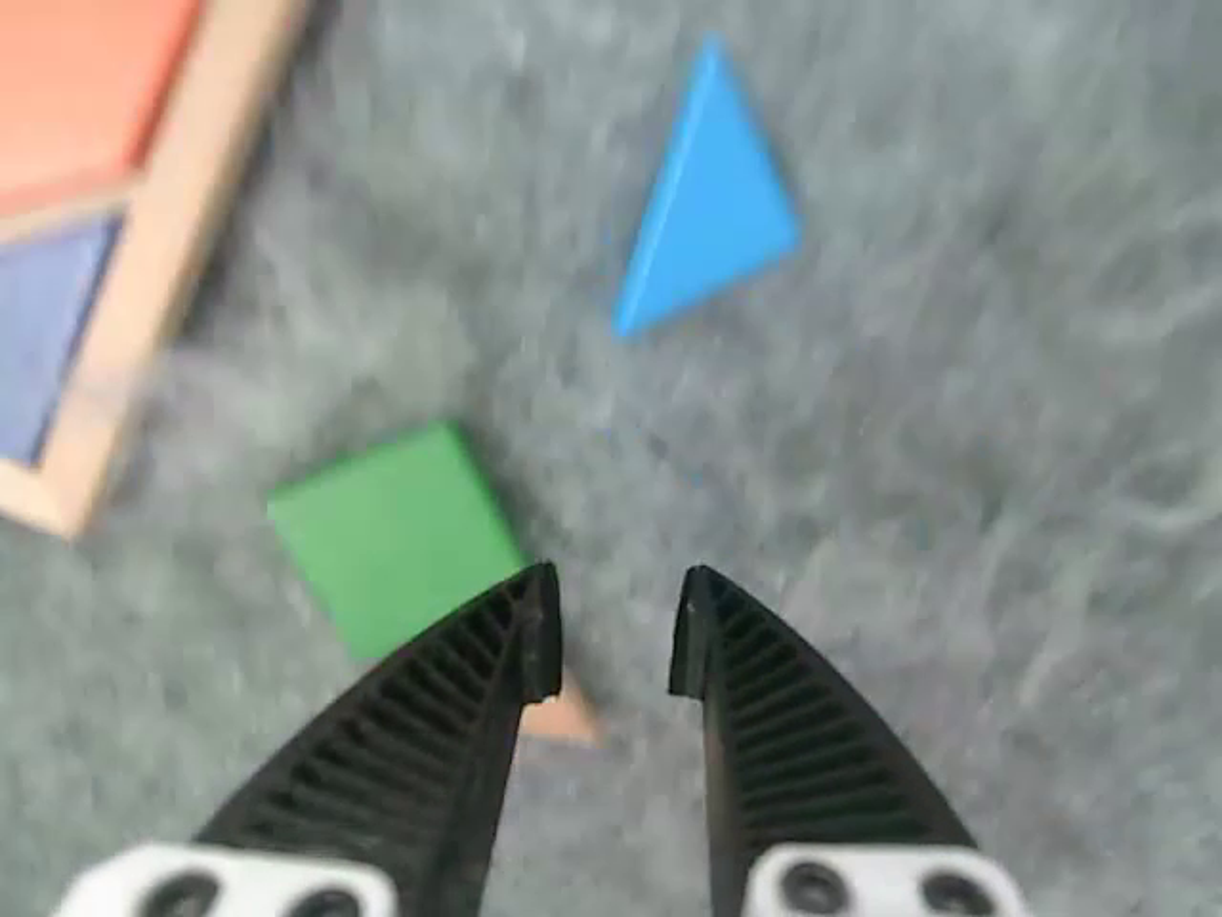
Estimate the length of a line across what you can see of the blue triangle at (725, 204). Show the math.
Real size ≈ 2.3 cm
Edge pixels: (658, 182), (797, 228)
Size in pixels = √((797 - 658)² + (228 - 182)²) = 146 px
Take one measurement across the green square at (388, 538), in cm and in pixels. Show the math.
Real size ≈ 3.6 cm
Edge pixels: (308, 583), (487, 485)
Size in pixels = √((487 - 308)² + (583 - 485)²) = 204 px
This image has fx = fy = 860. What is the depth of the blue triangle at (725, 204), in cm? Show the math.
Distance = focal length · real size / size in pixels = 860 · 2.3 / 146 = 13.5 cm
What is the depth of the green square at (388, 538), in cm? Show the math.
Distance = focal length · real size / size in pixels = 860 · 3.6 / 204 = 15.2 cm
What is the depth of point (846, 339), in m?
0.148
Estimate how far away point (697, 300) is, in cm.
13.9
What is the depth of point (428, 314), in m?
0.144
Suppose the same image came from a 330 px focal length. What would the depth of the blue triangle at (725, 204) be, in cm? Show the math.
Distance = focal length · real size / size in pixels = 330 · 2.3 / 146 = 5.2 cm
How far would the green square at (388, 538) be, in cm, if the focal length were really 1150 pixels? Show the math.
Distance = focal length · real size / size in pixels = 1150 · 3.6 / 204 = 20.3 cm
